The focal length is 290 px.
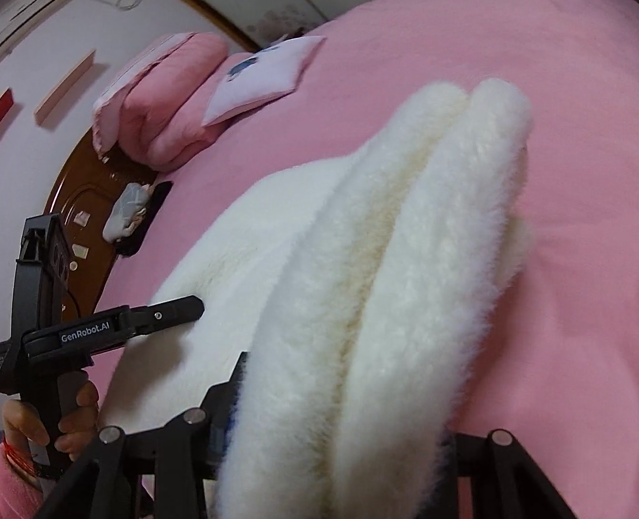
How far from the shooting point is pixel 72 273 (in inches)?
39.25

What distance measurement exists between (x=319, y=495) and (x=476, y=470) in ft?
0.158

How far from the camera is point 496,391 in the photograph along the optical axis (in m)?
0.146

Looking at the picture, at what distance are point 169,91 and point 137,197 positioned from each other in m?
0.464

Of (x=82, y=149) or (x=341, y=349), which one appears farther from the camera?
(x=82, y=149)

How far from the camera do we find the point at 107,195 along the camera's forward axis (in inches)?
44.95

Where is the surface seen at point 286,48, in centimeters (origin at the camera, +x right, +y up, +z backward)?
(-10.5, 75.6, -83.9)

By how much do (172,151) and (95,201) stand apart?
18.75 inches

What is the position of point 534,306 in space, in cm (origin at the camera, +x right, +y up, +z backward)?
(14.5, -2.8, -15.6)

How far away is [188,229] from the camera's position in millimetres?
655

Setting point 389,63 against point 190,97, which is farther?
point 190,97

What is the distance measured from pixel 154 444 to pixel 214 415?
0.023 m

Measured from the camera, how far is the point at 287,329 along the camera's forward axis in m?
0.074

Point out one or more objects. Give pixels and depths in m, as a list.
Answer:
- wooden headboard (81, 195): 1.032 m
- pink folded quilt (161, 96): 0.921 m

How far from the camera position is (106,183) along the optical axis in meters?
1.132

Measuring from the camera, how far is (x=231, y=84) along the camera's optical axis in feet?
2.838

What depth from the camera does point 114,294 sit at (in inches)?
36.14

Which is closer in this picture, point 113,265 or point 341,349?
point 341,349
